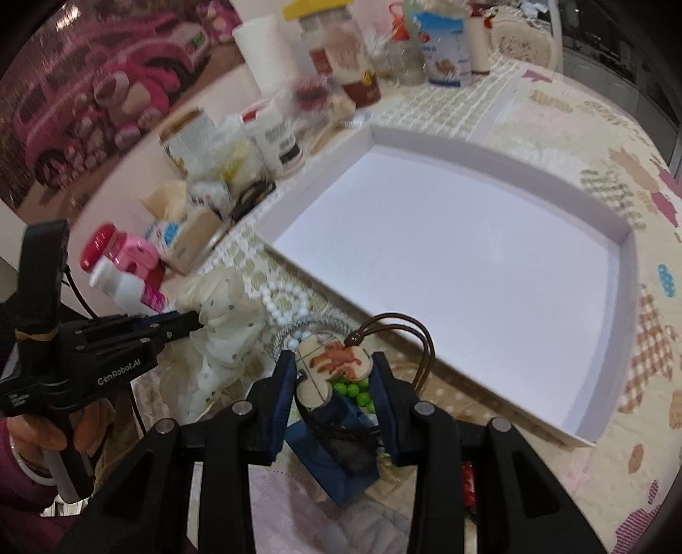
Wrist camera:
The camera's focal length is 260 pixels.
What's the depth of the spot at (450, 190) in this frame?
(1) 0.153 m (2) 0.229 m
Answer: 2
What's the depth of the spot at (410, 371) in this frame?
(1) 0.168 m (2) 0.115 m (3) 0.246 m
Answer: 1
What's the depth of the spot at (153, 205) in this frame?
(1) 0.294 m (2) 0.204 m (3) 0.141 m
Answer: 1
